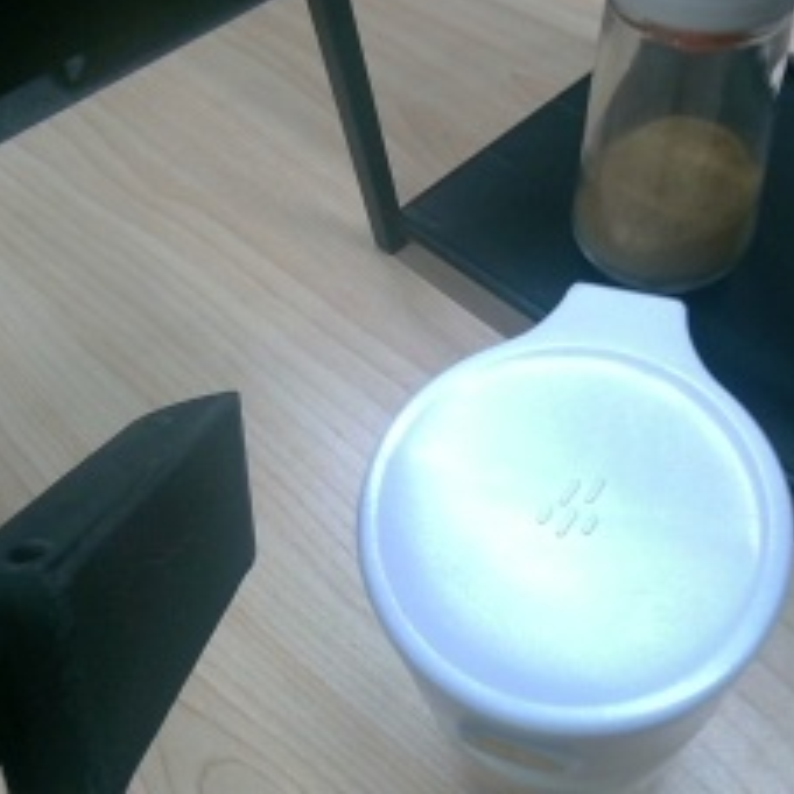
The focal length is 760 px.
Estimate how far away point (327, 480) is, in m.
0.293
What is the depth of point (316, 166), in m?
0.405
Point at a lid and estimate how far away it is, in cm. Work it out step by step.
Pixel: (578, 519)
Endpoints: (403, 649), (751, 420)
Span in the image = sqrt((751 - 403)^2 + (649 - 420)^2) = 417 px
True span ≈ 7.5 cm
Distance from the camera = focal length * true span / span in the image = 760 * 7.5 / 417 = 13.7 cm
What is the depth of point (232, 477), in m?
0.090
